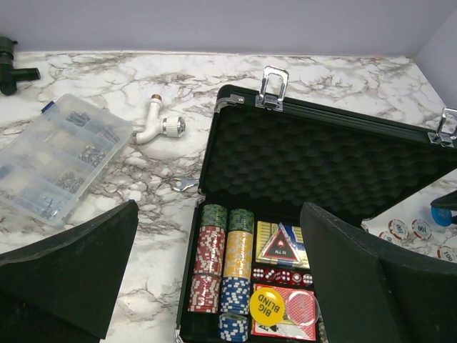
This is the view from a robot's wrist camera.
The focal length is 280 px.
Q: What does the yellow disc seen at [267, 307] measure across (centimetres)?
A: ~4.9 cm.
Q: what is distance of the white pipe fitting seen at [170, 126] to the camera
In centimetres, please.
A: ~50.3 cm.
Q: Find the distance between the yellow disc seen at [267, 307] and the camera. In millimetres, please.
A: ~385 mm.
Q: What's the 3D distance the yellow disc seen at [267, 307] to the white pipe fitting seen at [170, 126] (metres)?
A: ~0.335 m.
